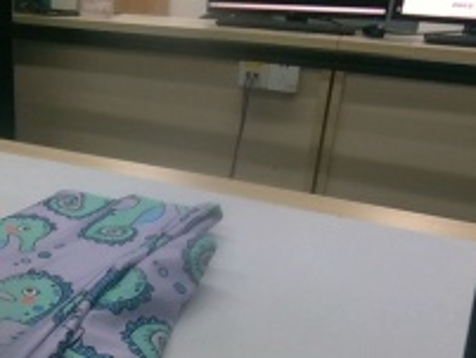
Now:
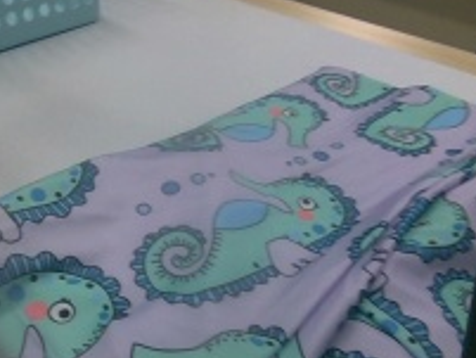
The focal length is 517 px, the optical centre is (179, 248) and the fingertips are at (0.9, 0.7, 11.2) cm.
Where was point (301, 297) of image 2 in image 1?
[11, 357]
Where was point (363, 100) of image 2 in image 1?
[88, 212]
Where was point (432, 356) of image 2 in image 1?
out of view
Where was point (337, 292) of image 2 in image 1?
[40, 348]
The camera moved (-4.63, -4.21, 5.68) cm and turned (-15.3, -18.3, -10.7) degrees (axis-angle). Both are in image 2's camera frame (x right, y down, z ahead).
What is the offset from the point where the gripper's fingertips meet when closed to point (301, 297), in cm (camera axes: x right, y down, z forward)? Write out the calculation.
Match in image 1: (11, 357)
Lens distortion: small
With the camera's turn undone = (11, 357) rotated by (15.3, 18.3, 10.7) degrees = (179, 199)
Parallax in x = 179 - 301 = -122 px
Pixels from centre = 179 - 179 = 0 px
Depth = (focal length * move right - pixels from centre * move ahead) / parallax = (517 * (-4.63) - 0 * 5.68) / (-122) = (-2393.71 - 0) / (-122) = -2393.71 / (-122) = 19.6 cm
Right of the camera = (x - centre x) * depth / focal length = (301 - 179) * 19.6 / 517 = 4.6 cm
Down from the camera = (y - centre y) * depth / focal length = (297 - 248) * 19.6 / 517 = 1.9 cm
Offset = (right, down, depth) - fingertips = (4.6, 1.9, 19.6) - (0.9, 0.7, 11.2) = (3.7, 1.2, 8.4) cm
Is that point where the fingertips would close? no
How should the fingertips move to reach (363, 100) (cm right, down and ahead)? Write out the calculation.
Match in image 1: (88, 212)
Lens distortion: small
With the camera's turn undone = (88, 212) rotated by (15.3, 18.3, 10.7) degrees = (277, 65)
Parallax in x = 277 - 363 = -86 px
Pixels from centre = 277 - 179 = 98 px
Depth = (focal length * move right - pixels from centre * move ahead) / parallax = (517 * (-4.63) - 98 * 5.68) / (-86) = (-2393.71 - 556.64) / (-86) = -2950.35 / (-86) = 34.3 cm
Right of the camera = (x - centre x) * depth / focal length = (363 - 179) * 34.3 / 517 = 12.2 cm
Down from the camera = (y - centre y) * depth / focal length = (100 - 248) * 34.3 / 517 = -9.8 cm
Offset = (right, down, depth) - fingertips = (12.2, -9.8, 34.3) - (0.9, 0.7, 11.2) = (11.3, -10.5, 23.1) cm
Is that point where the fingertips would close? no
